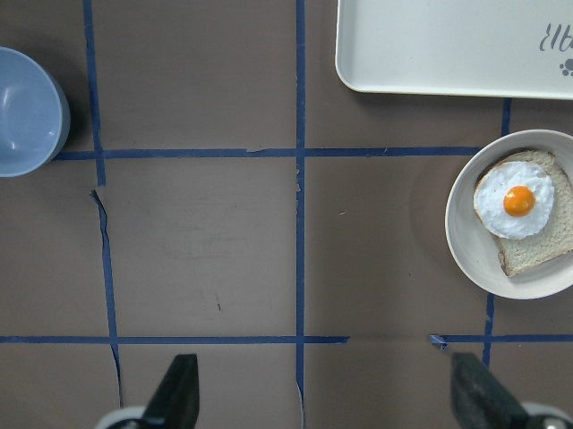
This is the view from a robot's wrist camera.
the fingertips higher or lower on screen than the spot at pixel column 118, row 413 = Higher.
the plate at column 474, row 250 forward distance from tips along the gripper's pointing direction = 0.342 metres.
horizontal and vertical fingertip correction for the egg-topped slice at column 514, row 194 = 0.242 metres right, then 0.049 metres up.
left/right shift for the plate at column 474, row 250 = 0.213 metres right.
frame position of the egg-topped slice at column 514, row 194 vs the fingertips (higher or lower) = Higher.
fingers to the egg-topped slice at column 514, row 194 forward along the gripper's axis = 0.313 metres.
